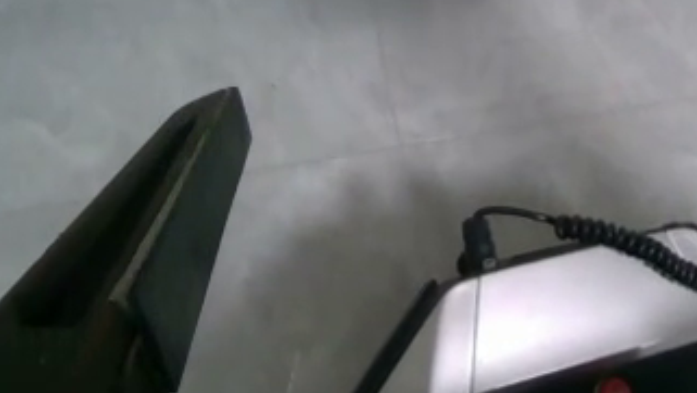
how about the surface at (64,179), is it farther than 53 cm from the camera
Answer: yes
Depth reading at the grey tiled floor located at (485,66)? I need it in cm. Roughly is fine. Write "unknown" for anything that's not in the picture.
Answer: ~86 cm
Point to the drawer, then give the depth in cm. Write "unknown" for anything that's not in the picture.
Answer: unknown
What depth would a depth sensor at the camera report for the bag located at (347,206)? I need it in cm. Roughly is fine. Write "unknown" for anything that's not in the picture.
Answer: unknown
